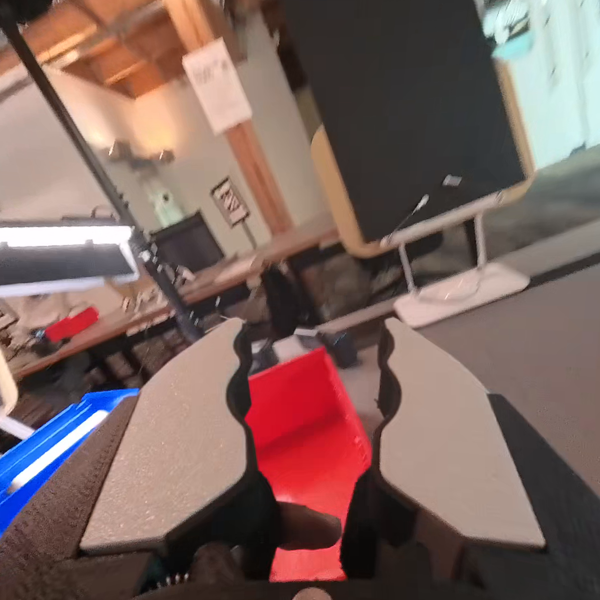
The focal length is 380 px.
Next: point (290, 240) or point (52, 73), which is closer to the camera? point (290, 240)
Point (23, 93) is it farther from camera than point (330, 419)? Yes
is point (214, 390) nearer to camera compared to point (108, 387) Yes
